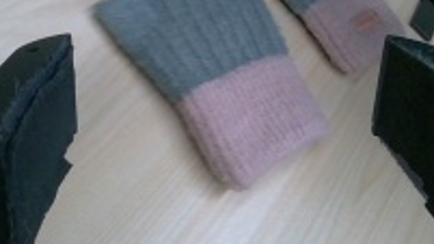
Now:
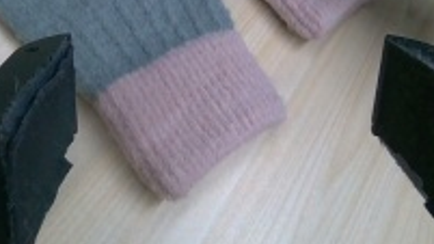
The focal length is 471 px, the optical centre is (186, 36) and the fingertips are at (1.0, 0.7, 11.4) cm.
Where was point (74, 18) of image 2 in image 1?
[163, 31]
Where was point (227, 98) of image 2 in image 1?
[284, 111]
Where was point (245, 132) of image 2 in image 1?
[298, 141]
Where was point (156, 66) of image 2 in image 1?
[229, 78]
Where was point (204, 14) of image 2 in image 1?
[265, 39]
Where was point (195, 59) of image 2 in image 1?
[259, 76]
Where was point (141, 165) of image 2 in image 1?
[216, 158]
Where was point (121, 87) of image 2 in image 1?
[203, 92]
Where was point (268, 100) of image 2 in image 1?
[316, 117]
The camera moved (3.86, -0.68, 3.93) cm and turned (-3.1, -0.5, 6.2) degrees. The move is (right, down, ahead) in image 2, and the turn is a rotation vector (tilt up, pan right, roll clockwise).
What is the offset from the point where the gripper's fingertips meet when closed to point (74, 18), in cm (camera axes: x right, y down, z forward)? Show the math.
Same point in image 1: (163, 31)
Lens distortion: small
Without the rotation = (163, 31) rotated by (3.1, 0.5, -6.2) degrees = (165, 8)
Parallax in x = 165 - 74 = 91 px
Pixels from centre = 165 - 186 = -21 px
Depth = (focal length * move right - pixels from centre * move ahead) / parallax = (471 * 3.86 - (-21) * 3.93) / 91 = (1818.06 - (-82.53)) / 91 = 1900.59 / 91 = 20.9 cm
Right of the camera = (x - centre x) * depth / focal length = (74 - 186) * 20.9 / 471 = -5.0 cm
Down from the camera = (y - centre y) * depth / focal length = (18 - 36) * 20.9 / 471 = -0.8 cm
From the fingertips = (right, down, depth) - fingertips = (-5.0, -0.8, 20.9) - (1.0, 0.7, 11.4) = (-6.0, -1.5, 9.5) cm
Between the fingers? no
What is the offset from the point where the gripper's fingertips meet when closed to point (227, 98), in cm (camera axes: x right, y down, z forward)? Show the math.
Same point in image 1: (284, 111)
Lens distortion: small
Without the rotation = (284, 111) rotated by (3.1, 0.5, -6.2) degrees = (294, 74)
Parallax in x = 294 - 227 = 67 px
Pixels from centre = 294 - 186 = 108 px
Depth = (focal length * move right - pixels from centre * move ahead) / parallax = (471 * 3.86 - 108 * 3.93) / 67 = (1818.06 - 424.44) / 67 = 1393.62 / 67 = 20.8 cm
Right of the camera = (x - centre x) * depth / focal length = (227 - 186) * 20.8 / 471 = 1.8 cm
Down from the camera = (y - centre y) * depth / focal length = (98 - 36) * 20.8 / 471 = 2.7 cm
From the fingertips = (right, down, depth) - fingertips = (1.8, 2.7, 20.8) - (1.0, 0.7, 11.4) = (0.8, 2.0, 9.4) cm
Between the fingers? no
